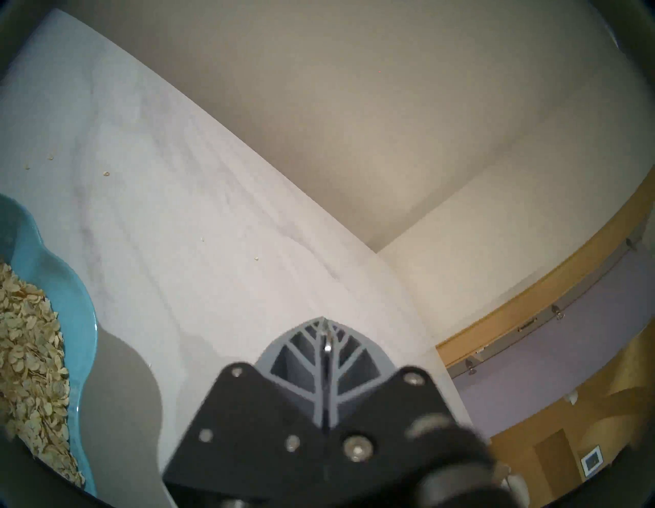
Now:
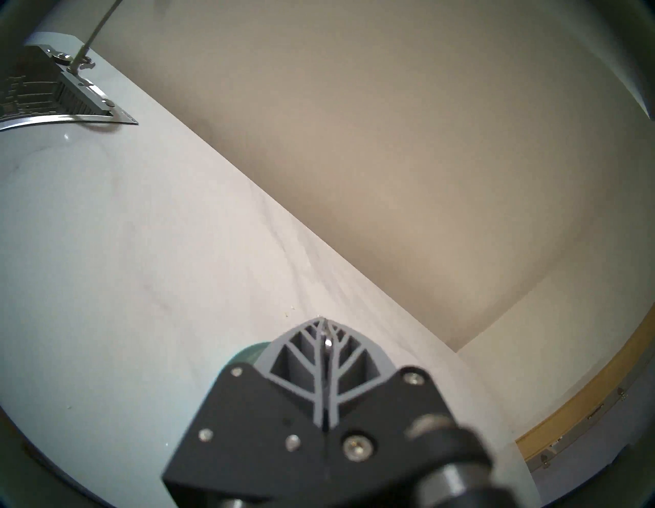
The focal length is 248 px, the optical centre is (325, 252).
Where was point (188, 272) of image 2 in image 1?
out of view
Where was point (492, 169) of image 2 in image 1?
[432, 28]
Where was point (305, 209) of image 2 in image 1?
[179, 63]
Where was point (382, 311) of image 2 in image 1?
[272, 193]
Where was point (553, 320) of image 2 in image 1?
[485, 221]
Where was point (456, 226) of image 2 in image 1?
[384, 96]
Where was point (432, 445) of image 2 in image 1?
on the gripper
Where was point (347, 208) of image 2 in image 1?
[236, 59]
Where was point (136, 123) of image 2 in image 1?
out of view
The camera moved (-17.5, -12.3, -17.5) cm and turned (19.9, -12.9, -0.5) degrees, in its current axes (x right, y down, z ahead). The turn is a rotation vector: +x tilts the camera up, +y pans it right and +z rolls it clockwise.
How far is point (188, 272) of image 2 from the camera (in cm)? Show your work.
Same point in image 1: out of view, so can't triangulate
Depth by eye ~ 32.6 cm
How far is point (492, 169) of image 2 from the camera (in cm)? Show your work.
Same point in image 1: (432, 28)
Lens distortion: too large to triangulate
Depth by eye ~ 96.2 cm
